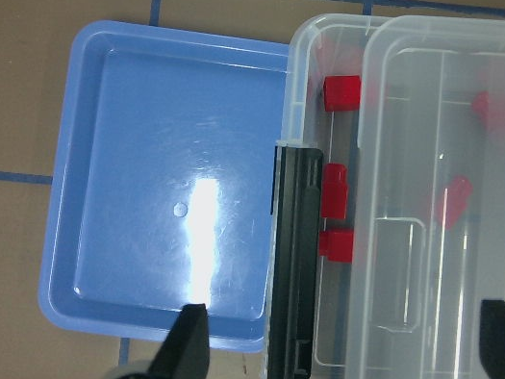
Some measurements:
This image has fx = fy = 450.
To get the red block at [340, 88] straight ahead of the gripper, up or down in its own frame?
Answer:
Up.
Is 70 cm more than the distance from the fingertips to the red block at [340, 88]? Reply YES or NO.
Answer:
YES.
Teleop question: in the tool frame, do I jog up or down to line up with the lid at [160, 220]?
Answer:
Down.
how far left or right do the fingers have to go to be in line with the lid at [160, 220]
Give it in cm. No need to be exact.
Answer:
Left 18 cm.
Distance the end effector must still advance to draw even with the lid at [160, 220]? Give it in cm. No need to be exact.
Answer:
33 cm.
